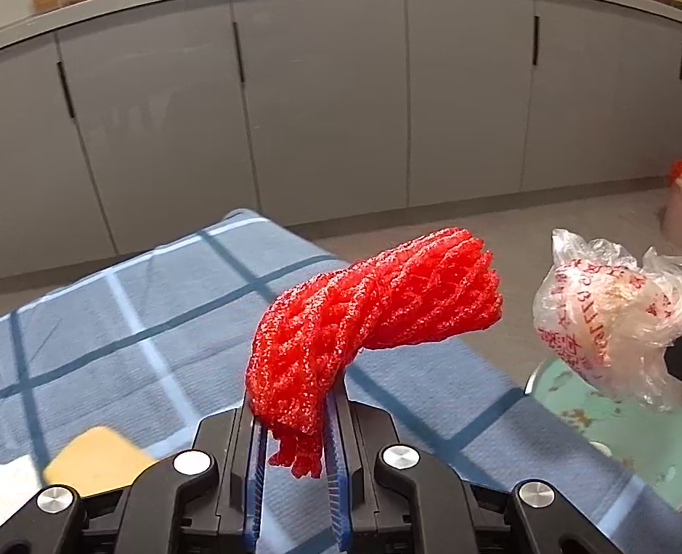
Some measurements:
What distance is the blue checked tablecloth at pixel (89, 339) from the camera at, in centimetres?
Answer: Roughly 31.7 centimetres from the viewpoint.
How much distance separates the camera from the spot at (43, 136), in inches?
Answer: Its depth is about 35.7 inches.
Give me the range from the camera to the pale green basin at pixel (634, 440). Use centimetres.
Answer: Approximately 43.1 centimetres.
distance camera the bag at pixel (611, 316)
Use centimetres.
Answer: The bag at pixel (611, 316) sits about 16.0 centimetres away.
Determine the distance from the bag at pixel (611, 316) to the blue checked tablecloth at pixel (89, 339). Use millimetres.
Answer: Straight line: 351 millimetres.
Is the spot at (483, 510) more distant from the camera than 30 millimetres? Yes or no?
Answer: yes
